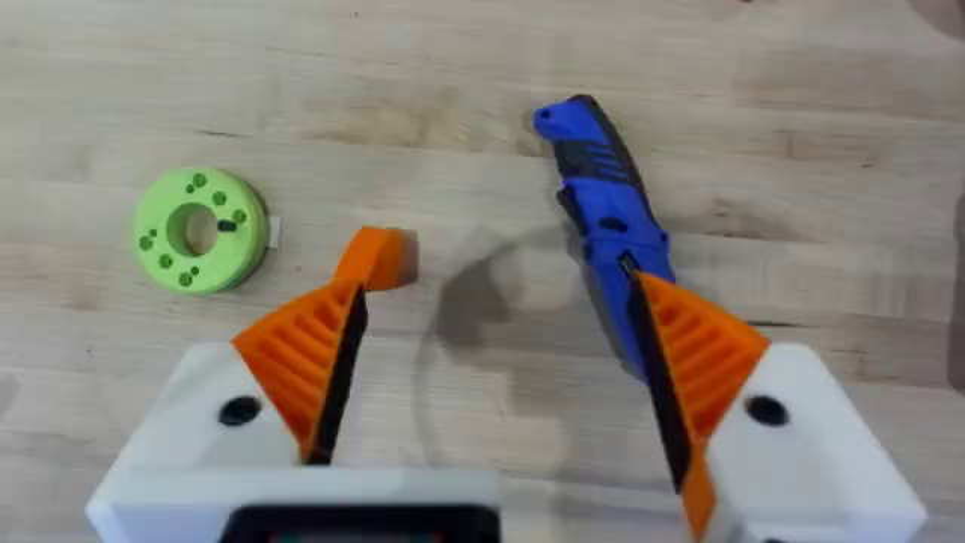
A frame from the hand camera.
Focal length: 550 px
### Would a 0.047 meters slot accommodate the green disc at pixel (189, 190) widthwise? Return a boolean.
False

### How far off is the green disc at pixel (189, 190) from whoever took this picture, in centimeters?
Around 38.4 centimeters

